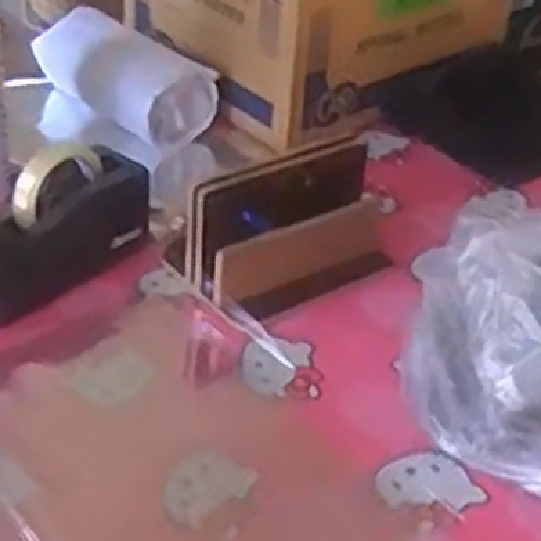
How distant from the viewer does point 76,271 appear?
3.354 feet

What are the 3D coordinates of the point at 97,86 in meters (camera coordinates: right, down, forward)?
(-0.216, -0.230, 1.282)

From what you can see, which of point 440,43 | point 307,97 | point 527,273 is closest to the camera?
point 527,273

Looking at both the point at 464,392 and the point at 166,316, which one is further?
the point at 166,316

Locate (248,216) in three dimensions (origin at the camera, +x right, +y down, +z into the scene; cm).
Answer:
(-2.1, -5.1, 97.7)

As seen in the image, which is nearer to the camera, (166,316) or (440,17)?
(166,316)

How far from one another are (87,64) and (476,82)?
1.620 ft

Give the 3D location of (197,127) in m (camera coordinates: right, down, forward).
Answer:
(-0.092, -0.179, 1.294)

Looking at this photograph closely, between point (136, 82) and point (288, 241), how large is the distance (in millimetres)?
335

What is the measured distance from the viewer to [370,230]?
41.56 inches

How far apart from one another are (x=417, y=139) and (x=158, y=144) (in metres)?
0.34

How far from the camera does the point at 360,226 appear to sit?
3.437ft

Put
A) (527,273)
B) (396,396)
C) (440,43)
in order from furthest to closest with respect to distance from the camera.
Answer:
(440,43)
(396,396)
(527,273)

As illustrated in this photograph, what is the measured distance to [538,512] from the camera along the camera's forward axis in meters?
0.80

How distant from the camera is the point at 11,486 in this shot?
76.6 centimetres

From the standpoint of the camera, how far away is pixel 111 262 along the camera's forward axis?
3.404 ft

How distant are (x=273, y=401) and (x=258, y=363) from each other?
45 millimetres

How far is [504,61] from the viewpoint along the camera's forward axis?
132.5cm

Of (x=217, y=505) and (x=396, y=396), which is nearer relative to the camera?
(x=217, y=505)

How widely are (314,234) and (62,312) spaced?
0.838 feet

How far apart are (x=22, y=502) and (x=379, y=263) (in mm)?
462

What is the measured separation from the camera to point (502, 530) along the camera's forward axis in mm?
789

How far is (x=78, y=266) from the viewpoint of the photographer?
3.349ft
